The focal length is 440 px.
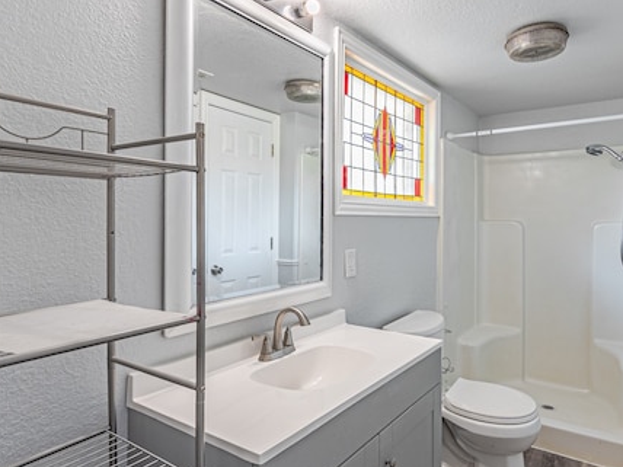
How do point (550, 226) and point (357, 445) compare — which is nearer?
point (357, 445)

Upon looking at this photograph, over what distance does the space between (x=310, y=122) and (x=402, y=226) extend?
848mm

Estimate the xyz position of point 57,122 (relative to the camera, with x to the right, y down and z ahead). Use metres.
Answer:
(-0.58, -0.26, 1.12)

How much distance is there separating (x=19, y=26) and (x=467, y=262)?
9.29ft

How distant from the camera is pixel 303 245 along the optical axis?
1756mm

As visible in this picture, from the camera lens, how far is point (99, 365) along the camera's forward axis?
3.91 ft

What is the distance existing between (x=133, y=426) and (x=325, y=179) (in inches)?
41.6

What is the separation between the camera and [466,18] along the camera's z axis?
1.76 m

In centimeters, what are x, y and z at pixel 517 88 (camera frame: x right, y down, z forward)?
(132, -93, 266)

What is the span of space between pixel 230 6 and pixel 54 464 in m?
1.32

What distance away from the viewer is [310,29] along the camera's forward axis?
1.70m

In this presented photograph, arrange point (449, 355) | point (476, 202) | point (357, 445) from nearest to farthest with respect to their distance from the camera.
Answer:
point (357, 445) → point (449, 355) → point (476, 202)

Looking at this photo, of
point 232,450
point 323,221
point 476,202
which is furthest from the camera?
point 476,202

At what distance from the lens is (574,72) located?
7.60ft

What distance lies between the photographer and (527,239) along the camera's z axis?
10.5 feet

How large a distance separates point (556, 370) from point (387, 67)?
2.46m

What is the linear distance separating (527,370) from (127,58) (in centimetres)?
321

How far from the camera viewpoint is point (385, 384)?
1.32 metres

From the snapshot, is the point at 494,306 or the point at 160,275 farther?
the point at 494,306

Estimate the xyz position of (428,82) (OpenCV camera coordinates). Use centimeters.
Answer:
(71, -91, 258)

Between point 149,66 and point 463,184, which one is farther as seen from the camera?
point 463,184

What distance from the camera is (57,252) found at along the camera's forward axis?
111cm

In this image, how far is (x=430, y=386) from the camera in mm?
1581
